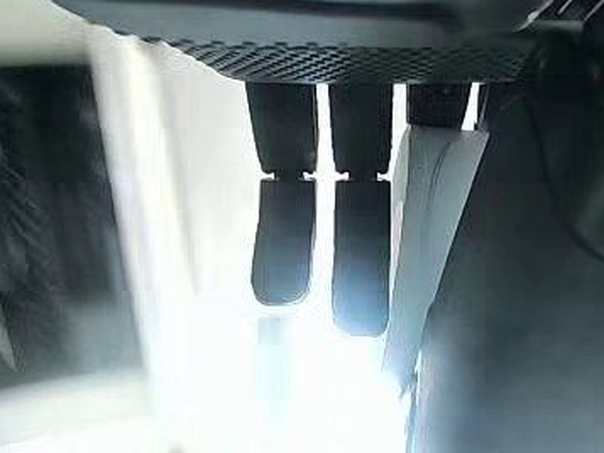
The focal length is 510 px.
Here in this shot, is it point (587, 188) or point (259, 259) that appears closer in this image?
point (587, 188)

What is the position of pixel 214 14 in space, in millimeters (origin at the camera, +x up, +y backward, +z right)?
(26, -64, -11)

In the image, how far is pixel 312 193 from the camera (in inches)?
5.45

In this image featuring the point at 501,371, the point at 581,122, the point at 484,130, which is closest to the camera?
the point at 581,122

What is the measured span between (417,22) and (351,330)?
9.2 cm

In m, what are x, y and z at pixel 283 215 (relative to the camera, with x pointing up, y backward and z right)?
(0.003, -0.136, -0.004)

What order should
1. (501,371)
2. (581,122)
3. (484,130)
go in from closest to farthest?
(581,122)
(501,371)
(484,130)

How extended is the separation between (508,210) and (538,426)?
0.115 ft

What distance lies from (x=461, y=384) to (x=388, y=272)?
0.05 meters

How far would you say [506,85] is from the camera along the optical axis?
7.9 cm

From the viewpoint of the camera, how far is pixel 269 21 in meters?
0.06

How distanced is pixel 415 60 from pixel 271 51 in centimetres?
2.1

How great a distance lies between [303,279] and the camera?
0.14 metres

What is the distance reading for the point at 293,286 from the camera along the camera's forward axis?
5.37 inches

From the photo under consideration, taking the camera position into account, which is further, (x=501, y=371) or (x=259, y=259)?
(x=259, y=259)

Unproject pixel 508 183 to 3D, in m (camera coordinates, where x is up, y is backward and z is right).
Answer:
(0.005, -0.063, 0.027)

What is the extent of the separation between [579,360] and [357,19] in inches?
2.11

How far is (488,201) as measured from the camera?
0.219 feet

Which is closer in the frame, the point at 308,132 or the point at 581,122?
the point at 581,122

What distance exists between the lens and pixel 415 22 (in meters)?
0.06

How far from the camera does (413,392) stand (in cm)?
11.1

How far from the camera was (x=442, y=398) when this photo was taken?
0.09 m
